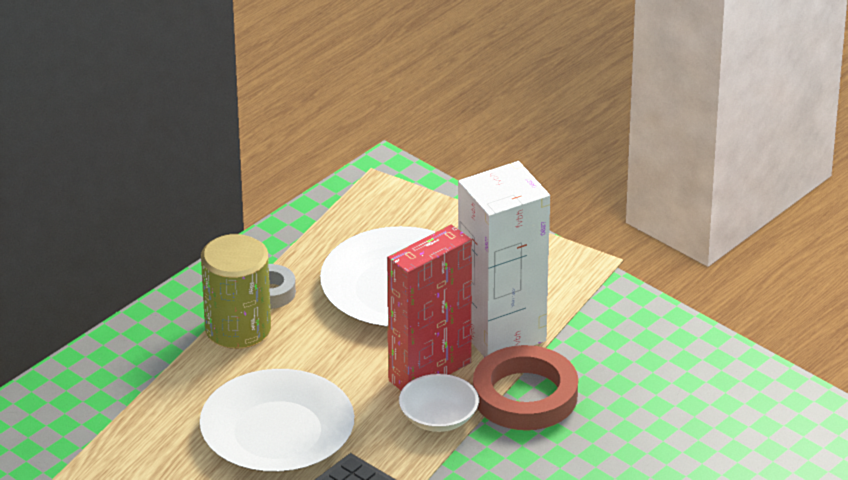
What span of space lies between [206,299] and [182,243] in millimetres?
578

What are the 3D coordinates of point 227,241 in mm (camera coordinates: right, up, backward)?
(-217, -2, -3663)

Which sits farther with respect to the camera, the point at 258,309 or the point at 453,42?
the point at 453,42

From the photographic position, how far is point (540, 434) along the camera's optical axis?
357.9cm

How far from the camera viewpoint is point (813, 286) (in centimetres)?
500.8

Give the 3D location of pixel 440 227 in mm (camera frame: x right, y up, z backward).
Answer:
(19, 15, -3860)

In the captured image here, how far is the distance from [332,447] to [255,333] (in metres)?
0.207

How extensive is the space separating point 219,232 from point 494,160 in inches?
41.41

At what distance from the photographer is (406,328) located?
3.565m

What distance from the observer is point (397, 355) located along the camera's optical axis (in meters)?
3.605

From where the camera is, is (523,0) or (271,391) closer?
(271,391)

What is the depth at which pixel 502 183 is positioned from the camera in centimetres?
358.6

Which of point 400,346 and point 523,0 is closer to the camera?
point 400,346

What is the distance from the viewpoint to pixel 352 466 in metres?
3.510

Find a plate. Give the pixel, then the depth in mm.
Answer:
(277, 419), 3589 mm

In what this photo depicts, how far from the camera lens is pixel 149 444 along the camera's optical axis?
3.564m

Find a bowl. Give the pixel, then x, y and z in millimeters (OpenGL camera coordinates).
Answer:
[438,402], at (16, -177, -3610)

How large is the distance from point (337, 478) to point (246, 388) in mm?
181

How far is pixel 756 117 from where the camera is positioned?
4.956 m
